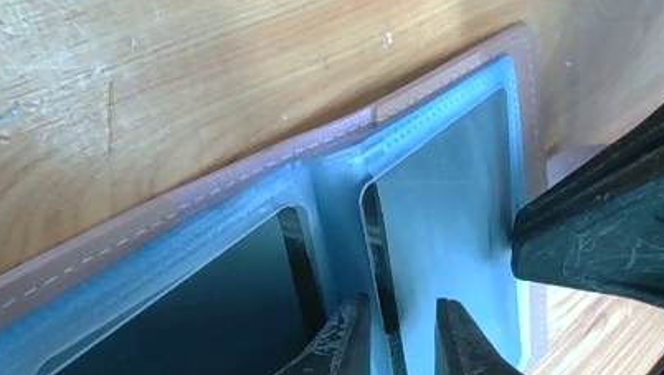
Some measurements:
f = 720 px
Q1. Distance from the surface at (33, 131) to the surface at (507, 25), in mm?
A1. ~109mm

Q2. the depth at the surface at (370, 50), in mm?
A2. Looks like 141mm.

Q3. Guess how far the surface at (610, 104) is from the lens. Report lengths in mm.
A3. 211mm.

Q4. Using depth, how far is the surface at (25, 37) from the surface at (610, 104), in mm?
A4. 167mm

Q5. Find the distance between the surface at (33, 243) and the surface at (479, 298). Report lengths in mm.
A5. Somewhere around 109mm.

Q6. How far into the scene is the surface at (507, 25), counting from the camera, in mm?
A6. Estimated at 168mm.

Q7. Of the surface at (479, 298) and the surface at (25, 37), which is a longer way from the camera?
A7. The farther one is the surface at (479, 298).

